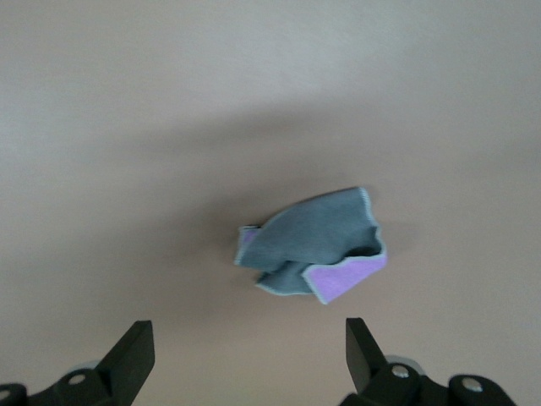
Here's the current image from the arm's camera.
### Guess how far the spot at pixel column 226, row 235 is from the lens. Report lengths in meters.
It's 0.415 meters away.

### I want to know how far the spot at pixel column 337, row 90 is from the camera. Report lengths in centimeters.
Roughly 35.5 centimeters.

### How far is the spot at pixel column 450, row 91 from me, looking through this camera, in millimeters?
It's about 354 millimeters away.

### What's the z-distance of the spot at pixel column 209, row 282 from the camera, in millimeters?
It's roughly 436 millimeters from the lens.

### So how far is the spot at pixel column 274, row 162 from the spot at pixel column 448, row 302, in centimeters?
Somewhere around 30.6 centimeters.

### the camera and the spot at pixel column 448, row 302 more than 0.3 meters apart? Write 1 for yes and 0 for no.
1

